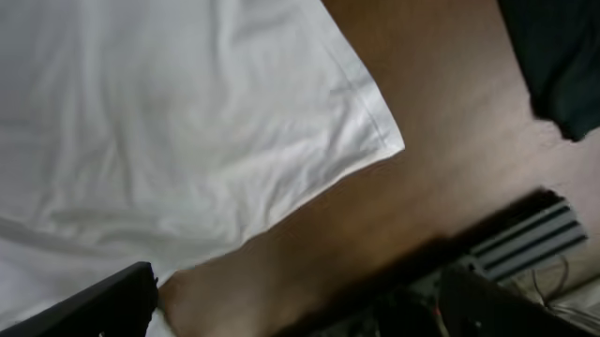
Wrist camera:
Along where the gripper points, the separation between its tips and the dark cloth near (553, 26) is twenty-two centimetres.
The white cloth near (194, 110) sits twenty-six centimetres from the gripper's fingertips.
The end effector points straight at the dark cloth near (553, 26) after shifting twenty-two centimetres right and seven centimetres up.
